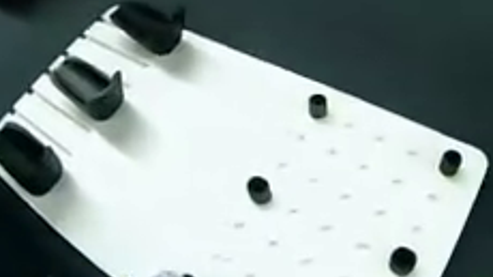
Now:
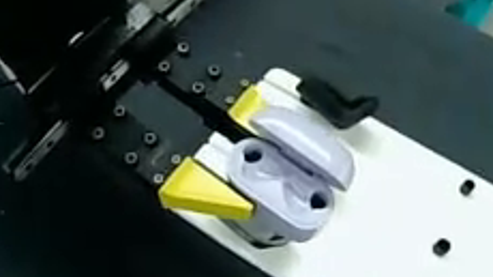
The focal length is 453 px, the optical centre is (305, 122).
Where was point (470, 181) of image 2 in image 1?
[321, 96]
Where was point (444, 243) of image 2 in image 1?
[259, 183]
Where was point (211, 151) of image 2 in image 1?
[33, 98]
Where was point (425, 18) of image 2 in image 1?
out of view
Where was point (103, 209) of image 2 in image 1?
out of view
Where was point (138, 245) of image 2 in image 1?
out of view
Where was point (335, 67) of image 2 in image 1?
out of view
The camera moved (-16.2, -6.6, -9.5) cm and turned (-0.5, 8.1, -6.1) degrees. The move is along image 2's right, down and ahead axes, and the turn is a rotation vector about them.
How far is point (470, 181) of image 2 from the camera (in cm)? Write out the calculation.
In image 1: (321, 96)
Lens distortion: too large to triangulate
Depth ≈ 35.2 cm
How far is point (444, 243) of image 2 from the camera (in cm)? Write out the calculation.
In image 1: (259, 183)
Lens distortion: too large to triangulate
Depth ≈ 32.2 cm
